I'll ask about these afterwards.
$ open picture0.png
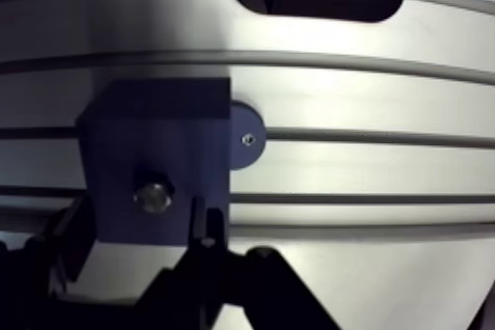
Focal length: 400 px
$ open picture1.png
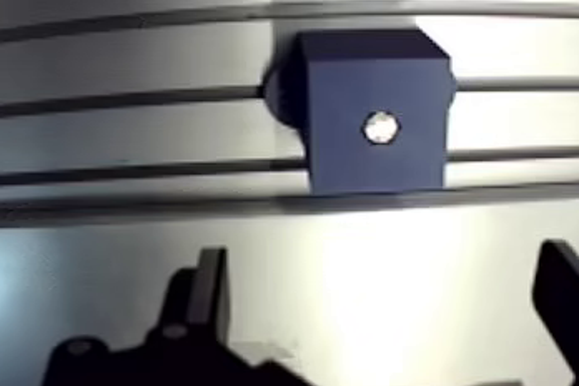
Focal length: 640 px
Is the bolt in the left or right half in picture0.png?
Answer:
left
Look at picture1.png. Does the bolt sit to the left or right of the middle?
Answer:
right
